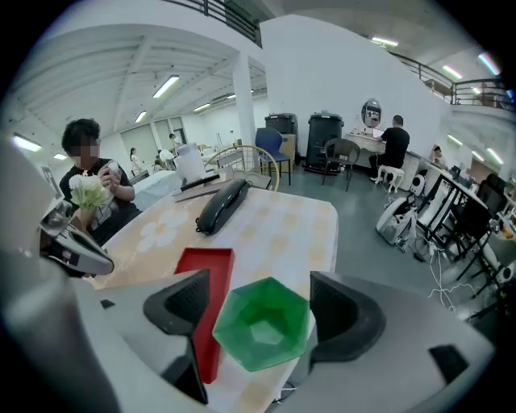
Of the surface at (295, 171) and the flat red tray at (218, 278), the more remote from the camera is the surface at (295, 171).
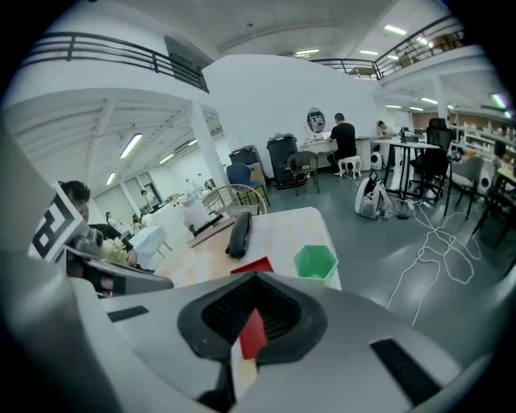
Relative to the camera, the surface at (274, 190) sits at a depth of 8.5 feet.
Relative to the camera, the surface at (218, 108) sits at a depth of 7.7 feet.
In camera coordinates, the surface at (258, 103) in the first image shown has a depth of 9.7 feet.
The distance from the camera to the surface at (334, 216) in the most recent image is 4.3 feet.
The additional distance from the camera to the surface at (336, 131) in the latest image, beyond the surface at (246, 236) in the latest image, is 4.7 feet.
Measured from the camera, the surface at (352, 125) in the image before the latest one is 5.8 feet away.
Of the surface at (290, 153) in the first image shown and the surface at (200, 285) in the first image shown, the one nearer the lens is the surface at (200, 285) in the first image shown.
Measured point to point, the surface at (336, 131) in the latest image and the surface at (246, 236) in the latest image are 8.4 feet apart.
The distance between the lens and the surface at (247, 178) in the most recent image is 6.5 feet.
